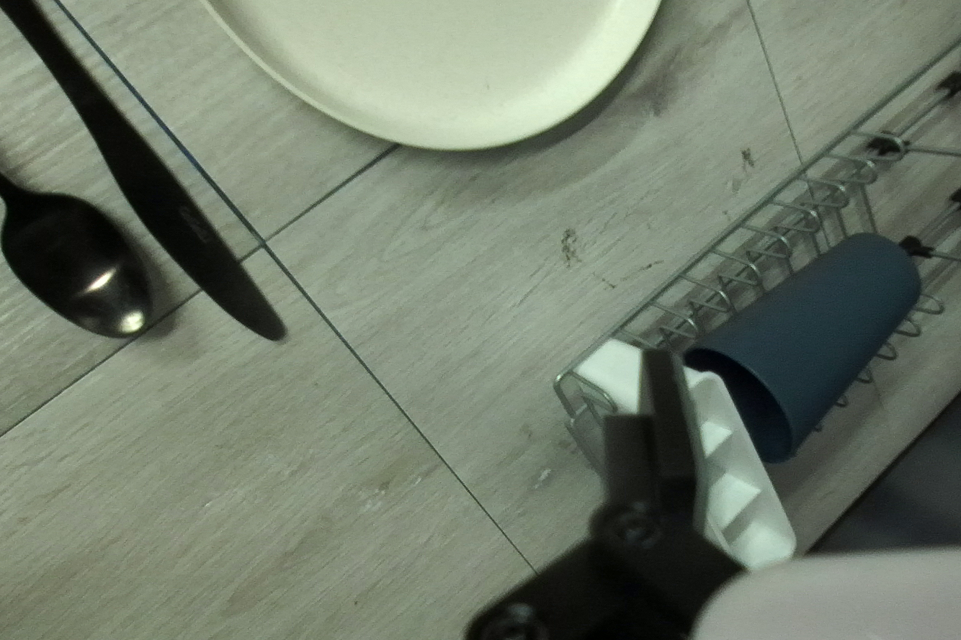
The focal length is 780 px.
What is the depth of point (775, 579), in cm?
8.2
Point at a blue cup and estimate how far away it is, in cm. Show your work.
Location: (812, 329)
Opposite edges: (778, 285), (854, 379)
Apparent size = sqrt((854 - 778)^2 + (379 - 285)^2) = 121 px
True size: about 7.3 cm
Distance = focal length * true size / apparent size = 780 * 7.3 / 121 = 47.1 cm
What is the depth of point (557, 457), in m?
0.490
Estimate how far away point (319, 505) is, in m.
0.416
